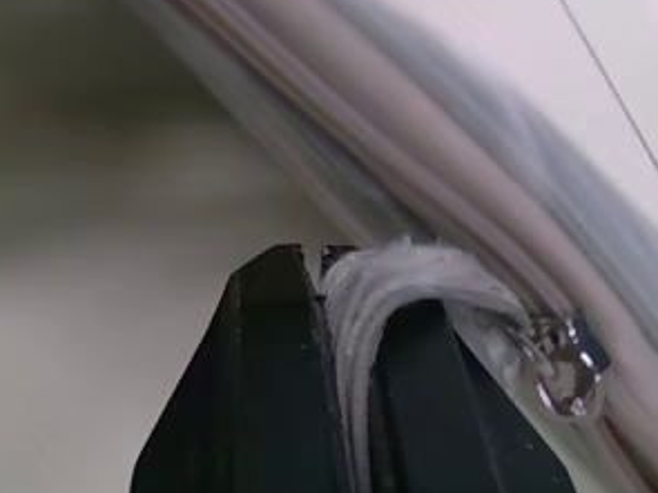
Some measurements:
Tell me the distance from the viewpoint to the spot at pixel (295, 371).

About 0.067m.

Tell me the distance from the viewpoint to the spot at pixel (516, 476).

About 0.066m.

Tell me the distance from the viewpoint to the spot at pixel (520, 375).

About 0.082m.

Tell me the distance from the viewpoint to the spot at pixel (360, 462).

About 0.065m.

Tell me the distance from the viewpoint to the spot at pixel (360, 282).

About 0.075m.

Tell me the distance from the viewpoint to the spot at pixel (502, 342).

About 0.081m.

